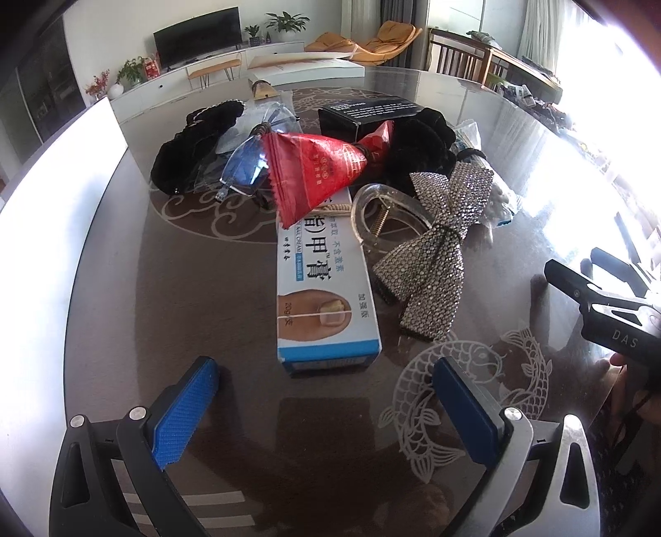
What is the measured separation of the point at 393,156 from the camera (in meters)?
0.153

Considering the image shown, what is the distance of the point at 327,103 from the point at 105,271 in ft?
1.047

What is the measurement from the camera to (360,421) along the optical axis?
0.102 m

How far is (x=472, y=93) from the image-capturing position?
0.394 metres

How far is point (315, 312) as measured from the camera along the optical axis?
0.103 meters

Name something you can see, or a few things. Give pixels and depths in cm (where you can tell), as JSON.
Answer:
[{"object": "red triangular packet", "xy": [313, 169], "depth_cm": 11.0}, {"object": "white board", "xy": [54, 231]}, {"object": "black box", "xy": [367, 113], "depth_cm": 18.2}, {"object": "dark glass table", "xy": [186, 298]}, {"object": "white flat box", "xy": [305, 66]}, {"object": "rhinestone bow hair clip", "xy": [437, 252], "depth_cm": 9.1}]

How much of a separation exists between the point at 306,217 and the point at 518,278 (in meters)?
0.148

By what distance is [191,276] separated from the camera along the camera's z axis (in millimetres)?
140

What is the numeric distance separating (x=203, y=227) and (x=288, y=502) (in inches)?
6.74

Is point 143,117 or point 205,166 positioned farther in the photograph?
point 143,117

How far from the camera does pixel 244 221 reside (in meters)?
0.162

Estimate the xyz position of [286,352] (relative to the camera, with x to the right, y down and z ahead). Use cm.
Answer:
(-1.4, 2.6, 9.6)

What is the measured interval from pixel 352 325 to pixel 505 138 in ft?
1.289

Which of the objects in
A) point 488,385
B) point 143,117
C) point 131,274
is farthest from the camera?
point 143,117

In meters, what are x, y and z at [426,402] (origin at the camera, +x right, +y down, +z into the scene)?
(0.049, 0.055, 0.105)

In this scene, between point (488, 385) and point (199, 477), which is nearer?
point (199, 477)

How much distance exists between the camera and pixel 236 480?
87mm

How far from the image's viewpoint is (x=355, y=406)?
0.348 feet
